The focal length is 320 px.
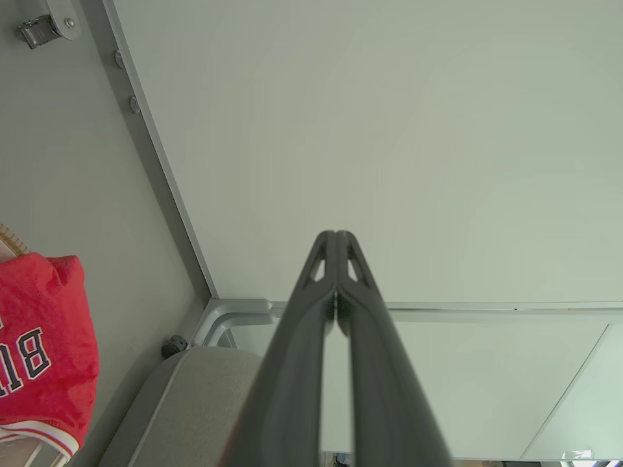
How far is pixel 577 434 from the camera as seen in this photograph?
3.945 ft

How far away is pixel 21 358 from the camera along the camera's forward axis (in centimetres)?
38.4

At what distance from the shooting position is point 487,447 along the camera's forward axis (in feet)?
4.40

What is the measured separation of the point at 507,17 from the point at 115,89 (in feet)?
2.49

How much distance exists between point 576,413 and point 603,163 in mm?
1066

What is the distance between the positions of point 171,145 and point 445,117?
0.58 m

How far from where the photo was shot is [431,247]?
77.1 centimetres

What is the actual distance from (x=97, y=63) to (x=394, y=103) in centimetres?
58.8

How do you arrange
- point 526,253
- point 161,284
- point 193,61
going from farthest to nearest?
point 161,284 → point 526,253 → point 193,61

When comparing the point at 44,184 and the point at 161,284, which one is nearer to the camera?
the point at 44,184

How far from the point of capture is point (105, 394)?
651mm

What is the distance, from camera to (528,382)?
3.392ft

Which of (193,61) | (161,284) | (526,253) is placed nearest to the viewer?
(193,61)

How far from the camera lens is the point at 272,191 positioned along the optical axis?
73.7 cm

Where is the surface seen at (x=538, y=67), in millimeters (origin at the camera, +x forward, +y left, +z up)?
(502, -389, 285)

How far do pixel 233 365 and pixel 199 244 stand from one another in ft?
1.07

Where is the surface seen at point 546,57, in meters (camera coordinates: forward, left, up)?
(0.492, -0.397, 0.298)

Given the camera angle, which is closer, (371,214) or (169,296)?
(371,214)

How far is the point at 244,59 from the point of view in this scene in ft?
1.89

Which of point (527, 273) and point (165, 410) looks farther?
point (527, 273)

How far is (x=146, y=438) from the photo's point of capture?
58.8 cm

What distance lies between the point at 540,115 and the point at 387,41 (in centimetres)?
31.3

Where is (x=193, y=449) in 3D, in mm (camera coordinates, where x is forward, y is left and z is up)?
(567, 207, -382)
